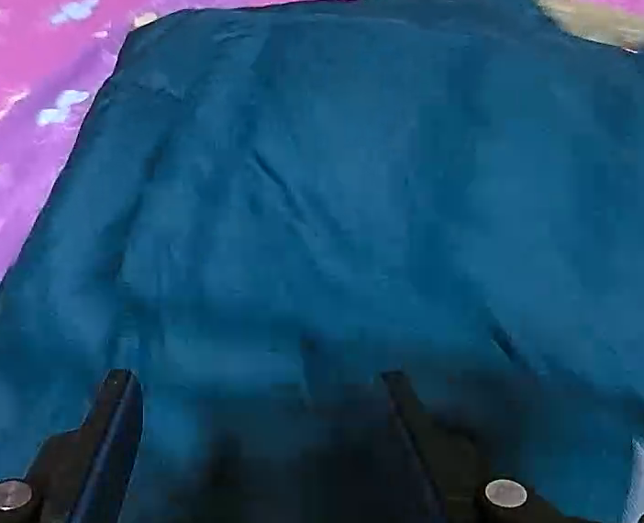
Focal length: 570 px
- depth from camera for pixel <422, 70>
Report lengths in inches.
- Roughly 7.8 in.
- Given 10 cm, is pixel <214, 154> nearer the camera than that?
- no
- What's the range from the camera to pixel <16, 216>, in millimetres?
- 266 mm, roughly.
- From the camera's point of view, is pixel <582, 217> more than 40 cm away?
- no
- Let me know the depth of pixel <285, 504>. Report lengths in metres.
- I'd say 0.161 m.
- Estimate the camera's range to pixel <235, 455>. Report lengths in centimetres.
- Roughly 16.7 cm.
